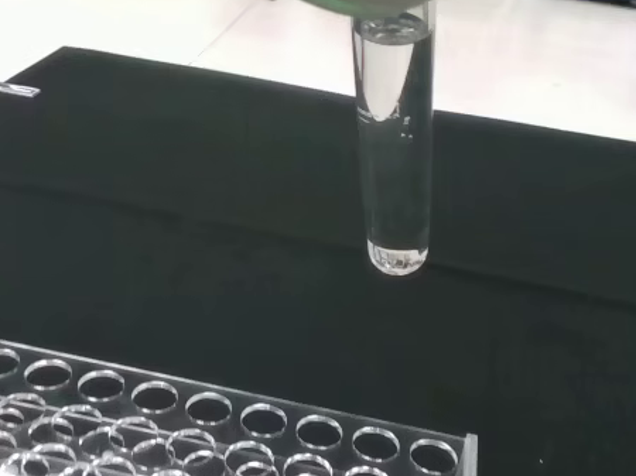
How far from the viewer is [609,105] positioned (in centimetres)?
281.6

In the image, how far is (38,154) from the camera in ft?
2.326

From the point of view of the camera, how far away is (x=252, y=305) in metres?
0.551

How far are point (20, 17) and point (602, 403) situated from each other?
302.4cm

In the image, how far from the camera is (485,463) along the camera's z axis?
446 mm

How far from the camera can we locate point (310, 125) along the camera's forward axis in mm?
828

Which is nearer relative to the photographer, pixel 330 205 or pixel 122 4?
pixel 330 205

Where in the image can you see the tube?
[393, 146]

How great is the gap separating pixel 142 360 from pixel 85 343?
0.120 feet

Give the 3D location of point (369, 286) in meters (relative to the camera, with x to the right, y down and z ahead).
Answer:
(0.035, 0.033, 0.586)

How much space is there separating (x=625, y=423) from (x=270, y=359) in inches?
7.99

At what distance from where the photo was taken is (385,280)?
1.948ft

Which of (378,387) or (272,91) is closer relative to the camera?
(378,387)

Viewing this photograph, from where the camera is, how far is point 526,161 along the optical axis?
0.798 metres

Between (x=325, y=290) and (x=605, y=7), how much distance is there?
3751 millimetres

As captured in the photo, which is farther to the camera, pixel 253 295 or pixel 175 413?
pixel 253 295

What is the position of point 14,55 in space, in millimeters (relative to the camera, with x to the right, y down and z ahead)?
(-964, -580, 2771)

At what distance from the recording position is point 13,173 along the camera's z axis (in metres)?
0.677
